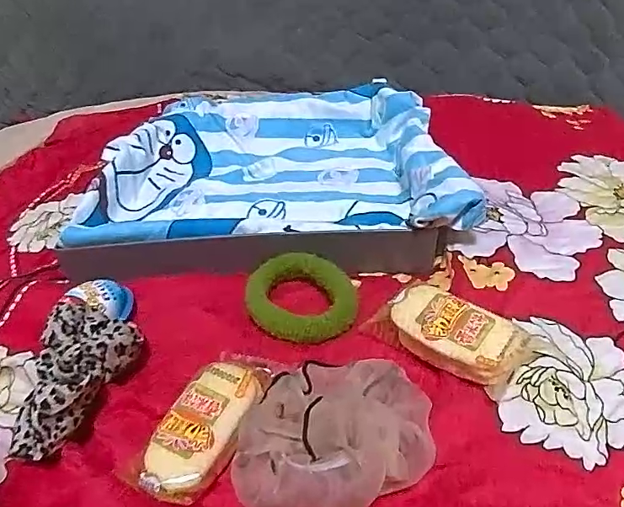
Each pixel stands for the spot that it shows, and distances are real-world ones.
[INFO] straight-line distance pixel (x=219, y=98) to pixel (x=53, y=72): 34 cm
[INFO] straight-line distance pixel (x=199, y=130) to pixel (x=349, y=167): 18 cm
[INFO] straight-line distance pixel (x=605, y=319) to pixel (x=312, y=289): 21 cm
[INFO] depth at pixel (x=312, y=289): 36 cm
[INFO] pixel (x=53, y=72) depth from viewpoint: 79 cm
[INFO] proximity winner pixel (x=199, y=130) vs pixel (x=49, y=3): pixel (x=199, y=130)
